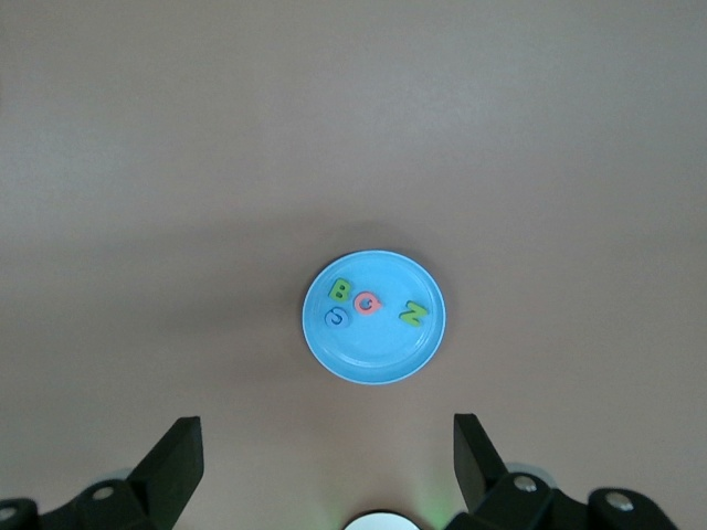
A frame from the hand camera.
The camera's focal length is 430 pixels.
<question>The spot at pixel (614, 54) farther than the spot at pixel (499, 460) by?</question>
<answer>406 mm</answer>
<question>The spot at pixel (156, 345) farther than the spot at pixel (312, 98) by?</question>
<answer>87 mm</answer>
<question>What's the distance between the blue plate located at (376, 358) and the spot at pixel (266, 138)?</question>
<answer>340 mm</answer>
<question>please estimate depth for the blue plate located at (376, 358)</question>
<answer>623 mm</answer>
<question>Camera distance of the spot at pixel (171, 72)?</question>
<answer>531 mm</answer>
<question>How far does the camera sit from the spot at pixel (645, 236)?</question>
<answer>581 mm</answer>
